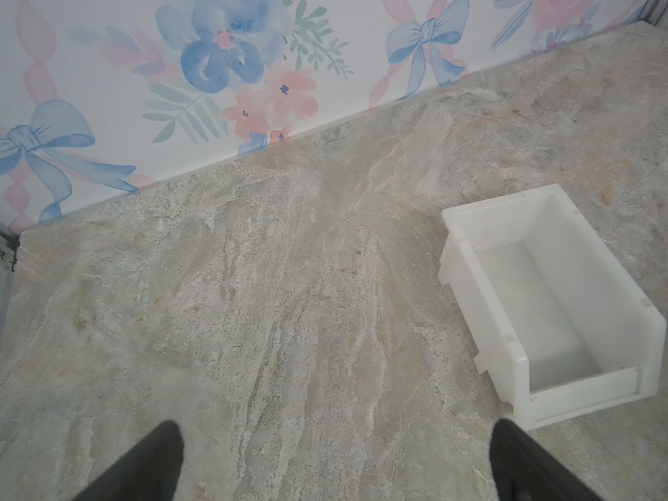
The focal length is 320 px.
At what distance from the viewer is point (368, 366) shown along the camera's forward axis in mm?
313

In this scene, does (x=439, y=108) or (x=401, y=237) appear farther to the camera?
(x=439, y=108)

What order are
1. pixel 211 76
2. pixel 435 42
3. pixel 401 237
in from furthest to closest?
1. pixel 435 42
2. pixel 211 76
3. pixel 401 237

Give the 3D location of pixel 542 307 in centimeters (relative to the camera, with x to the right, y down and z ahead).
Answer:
(21.6, 5.5, 32.8)

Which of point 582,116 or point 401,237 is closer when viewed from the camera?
point 401,237

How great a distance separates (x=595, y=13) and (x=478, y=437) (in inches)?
29.16

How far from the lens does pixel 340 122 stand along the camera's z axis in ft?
1.715

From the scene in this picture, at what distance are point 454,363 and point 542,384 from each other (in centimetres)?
7.7

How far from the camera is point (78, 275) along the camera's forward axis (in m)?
0.397

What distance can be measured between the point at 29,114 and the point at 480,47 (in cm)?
65.0

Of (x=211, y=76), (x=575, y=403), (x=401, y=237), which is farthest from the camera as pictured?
(x=211, y=76)

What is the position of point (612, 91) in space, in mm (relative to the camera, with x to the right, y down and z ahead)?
(438, -233, 497)

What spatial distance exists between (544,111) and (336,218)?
366 mm

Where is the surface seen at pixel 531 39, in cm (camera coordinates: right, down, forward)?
(35.7, -35.6, 57.3)

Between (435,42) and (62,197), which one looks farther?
(435,42)

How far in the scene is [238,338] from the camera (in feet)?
1.113

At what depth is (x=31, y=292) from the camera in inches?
15.32

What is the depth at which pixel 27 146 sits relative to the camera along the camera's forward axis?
1.297 feet

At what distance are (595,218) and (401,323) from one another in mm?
270

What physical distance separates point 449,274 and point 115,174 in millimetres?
468

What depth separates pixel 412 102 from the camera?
20.52 inches

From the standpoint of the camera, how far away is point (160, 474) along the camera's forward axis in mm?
82

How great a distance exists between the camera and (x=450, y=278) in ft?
1.108
